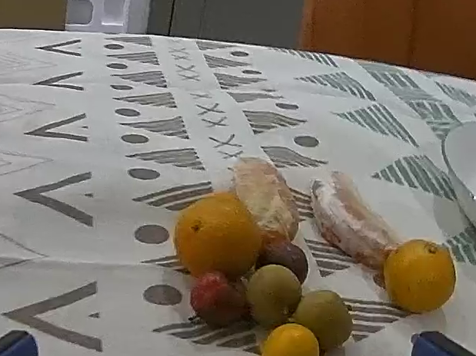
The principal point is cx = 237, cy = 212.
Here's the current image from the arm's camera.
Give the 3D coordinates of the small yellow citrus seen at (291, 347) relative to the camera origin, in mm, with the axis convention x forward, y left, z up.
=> (228, -26, -60)
